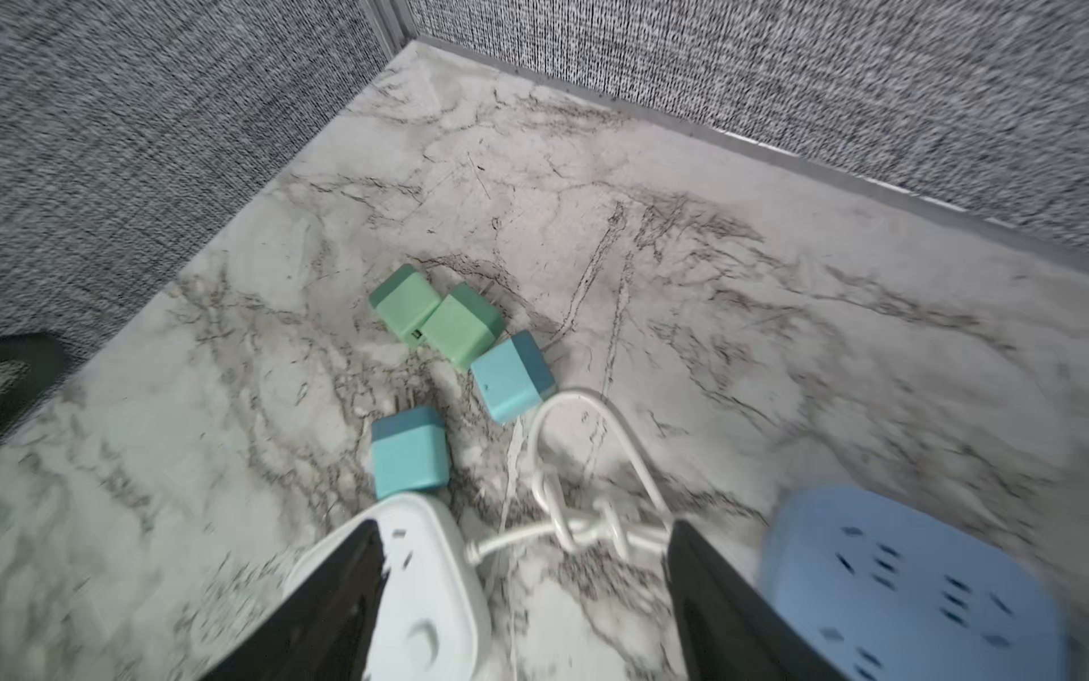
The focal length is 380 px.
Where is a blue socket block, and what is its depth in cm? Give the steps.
Location: (410, 457)
Edges: (372, 457), (446, 445)
Size in pixels = √((446 − 372)² + (457 − 445)²) = 75 px
True size ≈ 4.6 cm
Depth = focal length × true size / size in pixels = 380 × 4.6 / 75 = 23.3 cm
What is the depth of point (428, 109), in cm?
41.5
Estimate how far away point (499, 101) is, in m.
0.399
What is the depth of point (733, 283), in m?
0.272
